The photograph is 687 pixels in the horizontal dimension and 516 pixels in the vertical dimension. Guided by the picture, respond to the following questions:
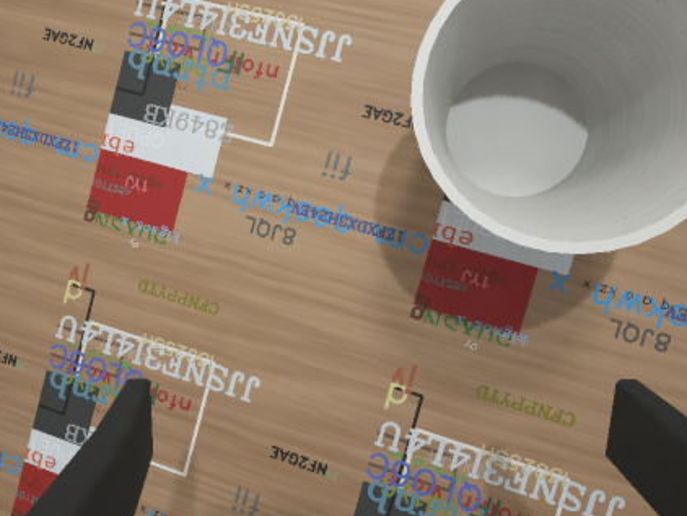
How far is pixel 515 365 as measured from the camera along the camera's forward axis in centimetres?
26.2

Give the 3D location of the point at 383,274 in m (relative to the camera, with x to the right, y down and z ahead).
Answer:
(0.016, 0.006, 0.263)

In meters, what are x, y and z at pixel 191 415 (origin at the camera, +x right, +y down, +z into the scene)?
(-0.068, 0.069, 0.276)

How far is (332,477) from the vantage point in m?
0.27

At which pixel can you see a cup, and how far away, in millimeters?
(583,91), 242 millimeters

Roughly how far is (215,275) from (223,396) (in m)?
0.05

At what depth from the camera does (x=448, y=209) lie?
0.26 meters

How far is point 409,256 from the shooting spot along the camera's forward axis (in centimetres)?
26.2

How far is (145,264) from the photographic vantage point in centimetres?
27.1

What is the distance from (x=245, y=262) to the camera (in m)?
0.27

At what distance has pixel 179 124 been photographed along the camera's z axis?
0.26 metres

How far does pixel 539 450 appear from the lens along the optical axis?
264mm
